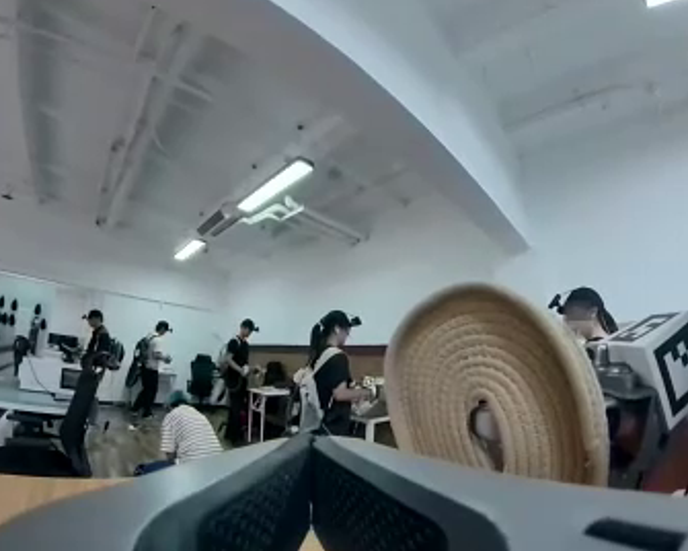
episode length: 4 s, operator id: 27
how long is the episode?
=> the episode is 4 s long.
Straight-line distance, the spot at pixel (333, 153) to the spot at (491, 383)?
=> Close to 3.2 meters.
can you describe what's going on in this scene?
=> several people wearing caps are spread around a bright room with white walls, some of them standing at tables or counters. a tan woven object is up close in front of the camera, with the dark and grey parts of the gripper along the bottom. long lights hang from the ceiling.
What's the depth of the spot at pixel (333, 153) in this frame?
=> It's about 3.1 meters away.
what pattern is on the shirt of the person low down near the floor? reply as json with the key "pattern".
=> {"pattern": "stripes"}
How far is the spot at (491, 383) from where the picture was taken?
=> Close to 0.2 meters.
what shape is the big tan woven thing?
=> it's a rounded oval.
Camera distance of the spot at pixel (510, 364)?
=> 0.2 meters, roughly.
